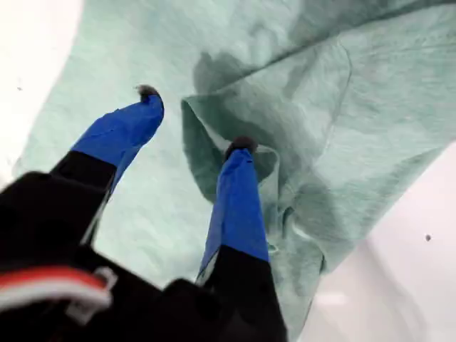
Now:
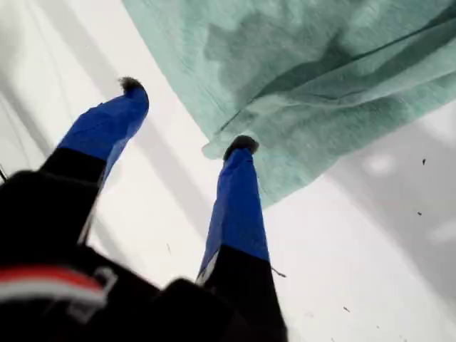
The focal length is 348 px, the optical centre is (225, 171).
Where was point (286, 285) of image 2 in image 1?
out of view
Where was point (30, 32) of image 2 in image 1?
out of view
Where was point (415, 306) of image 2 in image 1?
out of view
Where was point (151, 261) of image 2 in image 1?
out of view
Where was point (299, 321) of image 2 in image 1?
out of view
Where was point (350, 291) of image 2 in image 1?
out of view
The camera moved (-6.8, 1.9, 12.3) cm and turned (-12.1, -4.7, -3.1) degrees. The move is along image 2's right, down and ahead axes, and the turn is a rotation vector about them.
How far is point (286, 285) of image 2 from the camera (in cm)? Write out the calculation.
In image 1: out of view, so can't triangulate
Estimated depth ≈ 24.2 cm
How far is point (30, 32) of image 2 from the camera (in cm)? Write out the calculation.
In image 1: out of view, so can't triangulate
Estimated depth ≈ 27.7 cm
